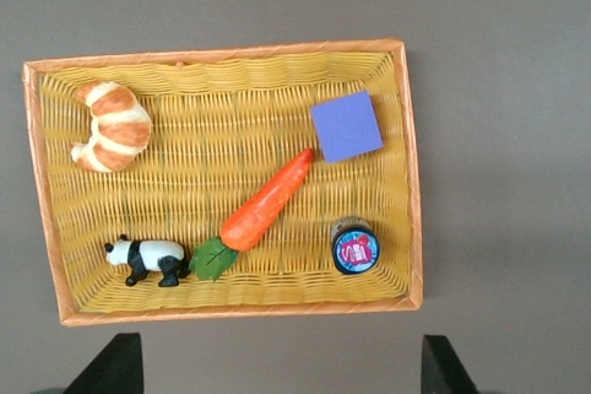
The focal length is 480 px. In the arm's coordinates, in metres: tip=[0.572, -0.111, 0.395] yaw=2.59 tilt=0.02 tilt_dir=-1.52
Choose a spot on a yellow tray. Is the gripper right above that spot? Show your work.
Yellow tray: pixel (229, 109)
Going straight down, the gripper lands at: (306, 212)
Offset right in the picture ≈ -0.086 m
Offset up in the picture ≈ 0.120 m
Picture right, in the arm's axes = (cos(yaw), sin(yaw)) = (cos(2.59), sin(2.59)) = (-0.852, 0.524)
Picture up, in the arm's axes = (-sin(yaw), cos(yaw)) = (-0.524, -0.852)
Move = offset right · picture right + offset up · picture up = -0.086 · (-0.852, 0.524) + 0.120 · (-0.524, -0.852) = (0.010, -0.147) m
New position = tip + move = (0.572, -0.111) + (0.010, -0.147) = (0.582, -0.258) m
Length of the move = √(0.010² + (-0.147)²) = 0.147 m
Lined up (within 0.02 m)? 0.147 ≥ 0.02, so no
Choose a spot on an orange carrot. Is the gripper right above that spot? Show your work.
Orange carrot: pixel (247, 226)
Going straight down, the gripper lands at: (306, 212)
Offset right in the picture ≈ -0.065 m
Offset up in the picture ≈ -0.009 m
Picture right, in the arm's axes = (cos(yaw), sin(yaw)) = (cos(2.59), sin(2.59)) = (-0.852, 0.524)
Picture up, in the arm's axes = (-sin(yaw), cos(yaw)) = (-0.524, -0.852)
Move = offset right · picture right + offset up · picture up = -0.065 · (-0.852, 0.524) + (-0.009) · (-0.524, -0.852) = (0.060, -0.026) m
New position = tip + move = (0.572, -0.111) + (0.060, -0.026) = (0.632, -0.137) m
Length of the move = √(0.060² + (-0.026)²) = 0.065 m
Lined up (within 0.02 m)? 0.065 ≥ 0.02, so no
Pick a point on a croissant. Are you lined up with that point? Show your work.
Croissant: pixel (120, 125)
Going straight down, the gripper lands at: (306, 212)
Offset right in the picture ≈ -0.194 m
Offset up in the picture ≈ 0.103 m
Picture right, in the arm's axes = (cos(yaw), sin(yaw)) = (cos(2.59), sin(2.59)) = (-0.852, 0.524)
Picture up, in the arm's axes = (-sin(yaw), cos(yaw)) = (-0.524, -0.852)
Move = offset right · picture right + offset up · picture up = -0.194 · (-0.852, 0.524) + 0.103 · (-0.524, -0.852) = (0.111, -0.189) m
New position = tip + move = (0.572, -0.111) + (0.111, -0.189) = (0.683, -0.300) m
Length of the move = √(0.111² + (-0.189)²) = 0.219 m
Lined up (within 0.02 m)? 0.219 ≥ 0.02, so no
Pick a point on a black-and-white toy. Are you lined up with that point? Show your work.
Black-and-white toy: pixel (148, 257)
Going straight down, the gripper lands at: (306, 212)
Offset right in the picture ≈ -0.178 m
Offset up in the picture ≈ -0.043 m
Picture right, in the arm's axes = (cos(yaw), sin(yaw)) = (cos(2.59), sin(2.59)) = (-0.852, 0.524)
Picture up, in the arm's axes = (-sin(yaw), cos(yaw)) = (-0.524, -0.852)
Move = offset right · picture right + offset up · picture up = -0.178 · (-0.852, 0.524) + (-0.043) · (-0.524, -0.852) = (0.174, -0.057) m
New position = tip + move = (0.572, -0.111) + (0.174, -0.057) = (0.746, -0.168) m
Length of the move = √(0.174² + (-0.057)²) = 0.183 m
Lined up (within 0.02 m)? 0.183 ≥ 0.02, so no
